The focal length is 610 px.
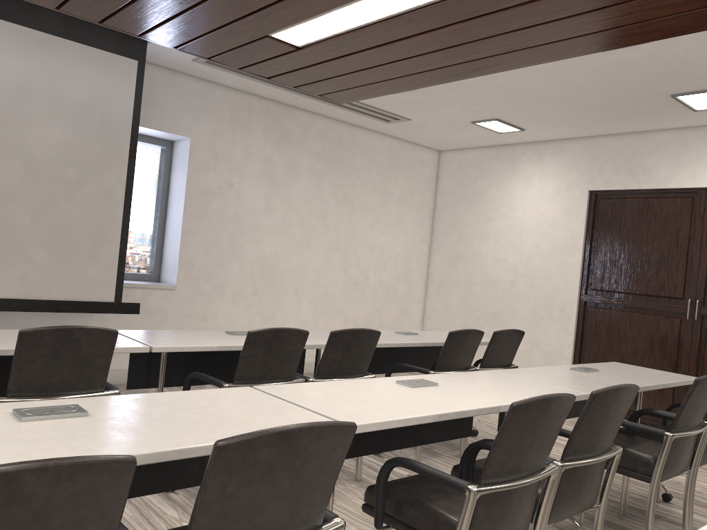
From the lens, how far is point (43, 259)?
14.7ft

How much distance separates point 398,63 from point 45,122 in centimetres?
266

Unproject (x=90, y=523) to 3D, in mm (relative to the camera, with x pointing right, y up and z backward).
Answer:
(-449, -441, -1045)

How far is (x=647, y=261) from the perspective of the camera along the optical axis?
6.15 metres

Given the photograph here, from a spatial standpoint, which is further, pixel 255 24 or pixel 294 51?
pixel 294 51

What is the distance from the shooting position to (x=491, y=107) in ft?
19.4

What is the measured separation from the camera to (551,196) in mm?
6952

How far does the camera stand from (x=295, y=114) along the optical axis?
665 cm

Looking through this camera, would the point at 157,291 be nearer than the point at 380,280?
Yes

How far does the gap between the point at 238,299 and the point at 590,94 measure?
385 cm

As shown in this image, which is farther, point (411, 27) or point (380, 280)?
point (380, 280)

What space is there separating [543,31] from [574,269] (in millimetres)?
4257

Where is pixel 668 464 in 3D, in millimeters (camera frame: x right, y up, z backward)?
(1524, -962, -2961)

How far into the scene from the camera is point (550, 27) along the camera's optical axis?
2.83 metres

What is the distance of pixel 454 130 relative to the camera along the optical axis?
6.97 meters

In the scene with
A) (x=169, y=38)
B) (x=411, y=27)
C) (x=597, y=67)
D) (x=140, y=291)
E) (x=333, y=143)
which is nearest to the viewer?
(x=411, y=27)

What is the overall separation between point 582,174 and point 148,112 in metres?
4.53

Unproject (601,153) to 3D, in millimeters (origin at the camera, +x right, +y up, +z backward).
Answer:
(2652, 1194, -6543)

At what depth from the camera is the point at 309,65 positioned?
3.75 meters

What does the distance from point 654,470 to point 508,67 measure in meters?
2.21

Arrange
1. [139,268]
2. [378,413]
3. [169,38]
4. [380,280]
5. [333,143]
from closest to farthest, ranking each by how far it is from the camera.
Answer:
1. [378,413]
2. [169,38]
3. [139,268]
4. [333,143]
5. [380,280]

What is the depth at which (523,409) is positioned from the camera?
6.14 ft

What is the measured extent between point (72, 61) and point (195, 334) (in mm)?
2408
